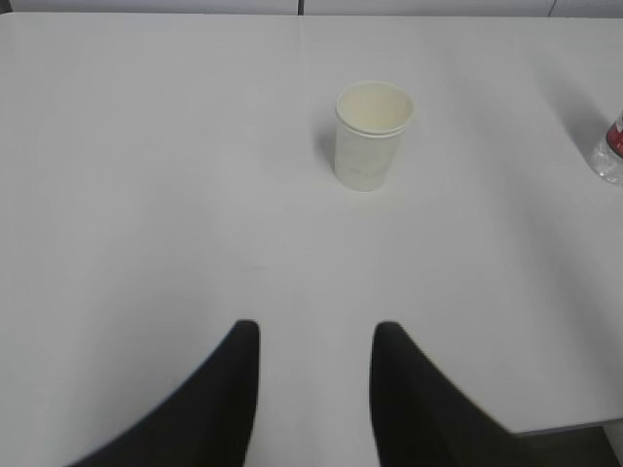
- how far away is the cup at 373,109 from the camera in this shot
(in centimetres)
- 45.6 cm or so.
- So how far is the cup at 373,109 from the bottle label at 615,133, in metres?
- 0.253 m or so.
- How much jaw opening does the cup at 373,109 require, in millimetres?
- About 57 mm, judging by the image.
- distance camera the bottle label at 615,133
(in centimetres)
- About 49.0 cm from the camera.
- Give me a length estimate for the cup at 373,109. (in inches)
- Looks like 4.0 in.
